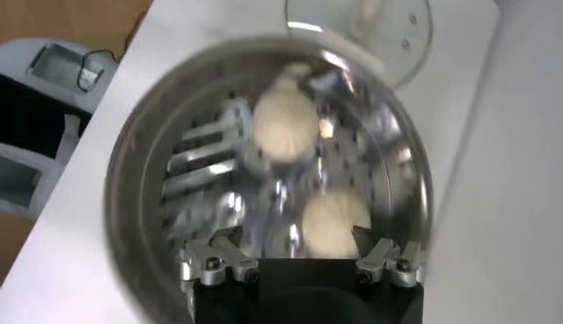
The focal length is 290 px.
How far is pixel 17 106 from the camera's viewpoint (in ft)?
2.361

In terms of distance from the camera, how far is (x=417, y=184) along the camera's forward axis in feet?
0.947

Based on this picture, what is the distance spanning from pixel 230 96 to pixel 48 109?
774mm

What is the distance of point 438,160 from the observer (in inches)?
21.10

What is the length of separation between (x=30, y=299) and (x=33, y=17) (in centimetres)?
117.2

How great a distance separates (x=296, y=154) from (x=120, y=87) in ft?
1.085

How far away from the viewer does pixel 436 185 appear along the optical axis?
0.532 meters

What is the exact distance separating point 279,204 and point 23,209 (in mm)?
969

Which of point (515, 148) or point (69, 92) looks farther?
point (69, 92)

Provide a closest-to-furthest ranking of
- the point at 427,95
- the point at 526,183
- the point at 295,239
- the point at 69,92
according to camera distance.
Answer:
the point at 295,239 → the point at 526,183 → the point at 427,95 → the point at 69,92

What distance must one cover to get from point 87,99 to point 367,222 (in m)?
1.003

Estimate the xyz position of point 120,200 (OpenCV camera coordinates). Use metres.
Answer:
(-0.142, 0.032, 0.247)

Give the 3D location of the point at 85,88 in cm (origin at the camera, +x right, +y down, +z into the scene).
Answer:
(-67.9, -25.5, 97.4)

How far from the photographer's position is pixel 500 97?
50.4 cm

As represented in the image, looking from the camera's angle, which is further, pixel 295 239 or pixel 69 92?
pixel 69 92

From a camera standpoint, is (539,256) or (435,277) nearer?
(539,256)

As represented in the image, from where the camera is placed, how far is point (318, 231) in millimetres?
298

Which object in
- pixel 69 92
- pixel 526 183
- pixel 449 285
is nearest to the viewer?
pixel 526 183

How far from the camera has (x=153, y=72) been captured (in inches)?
18.35

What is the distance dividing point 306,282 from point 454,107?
53.6 centimetres

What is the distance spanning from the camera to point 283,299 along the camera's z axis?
13.4 centimetres

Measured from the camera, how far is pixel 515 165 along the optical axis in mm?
418

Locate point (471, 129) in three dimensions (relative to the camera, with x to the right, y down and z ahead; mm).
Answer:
(353, -63, 542)
